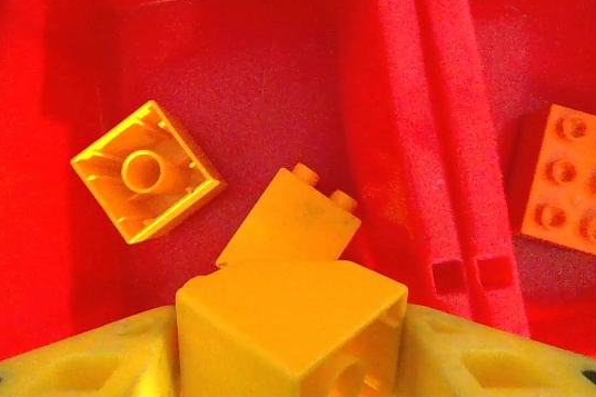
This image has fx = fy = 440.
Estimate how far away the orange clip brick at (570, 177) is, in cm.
15.4
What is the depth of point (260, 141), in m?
0.173
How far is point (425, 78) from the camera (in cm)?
10.1
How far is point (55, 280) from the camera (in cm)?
12.8
